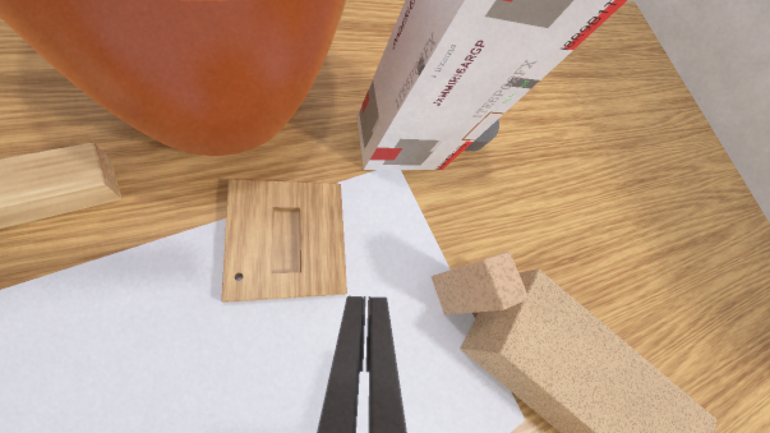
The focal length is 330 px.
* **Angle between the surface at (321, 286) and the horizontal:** 0°
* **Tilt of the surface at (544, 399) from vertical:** 1°
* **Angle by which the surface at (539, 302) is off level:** 0°
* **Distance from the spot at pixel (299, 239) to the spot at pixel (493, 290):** 5.6 in
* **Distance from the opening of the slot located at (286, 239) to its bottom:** 0.3 in
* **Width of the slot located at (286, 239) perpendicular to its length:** 0.8 in
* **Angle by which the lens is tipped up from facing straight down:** 26°
